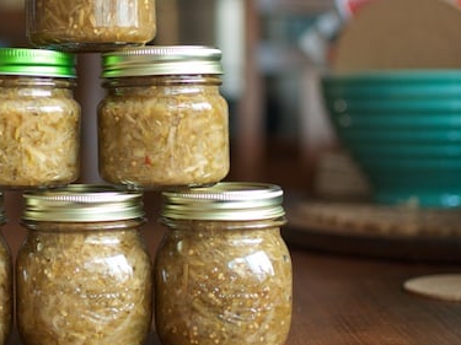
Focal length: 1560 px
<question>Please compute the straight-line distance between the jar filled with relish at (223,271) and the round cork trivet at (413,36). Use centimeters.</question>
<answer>They're about 60.2 centimeters apart.</answer>
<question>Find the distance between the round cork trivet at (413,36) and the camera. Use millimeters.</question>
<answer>Estimated at 1466 millimeters.</answer>
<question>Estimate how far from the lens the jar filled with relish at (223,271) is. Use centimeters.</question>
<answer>Roughly 92.8 centimeters from the viewpoint.</answer>
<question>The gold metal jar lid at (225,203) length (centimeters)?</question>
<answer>7.1 centimeters or so.</answer>
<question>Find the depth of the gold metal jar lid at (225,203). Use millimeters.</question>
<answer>It's 936 millimeters away.</answer>
